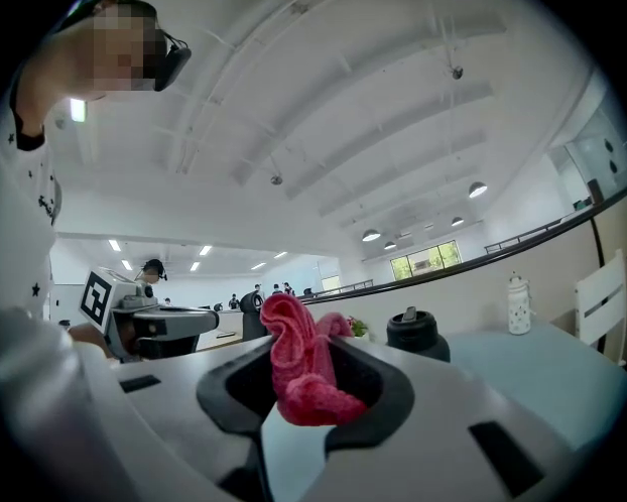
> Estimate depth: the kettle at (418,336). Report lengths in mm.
The depth is 200mm.
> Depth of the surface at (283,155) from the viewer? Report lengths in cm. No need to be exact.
The camera is 275cm from the surface at (283,155).
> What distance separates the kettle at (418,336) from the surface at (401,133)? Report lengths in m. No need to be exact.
They're about 3.93m apart.
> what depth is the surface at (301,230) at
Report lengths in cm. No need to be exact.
The camera is 444cm from the surface at (301,230).
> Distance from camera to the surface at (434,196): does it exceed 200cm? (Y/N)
Y.
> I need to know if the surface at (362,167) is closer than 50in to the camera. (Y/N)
N.
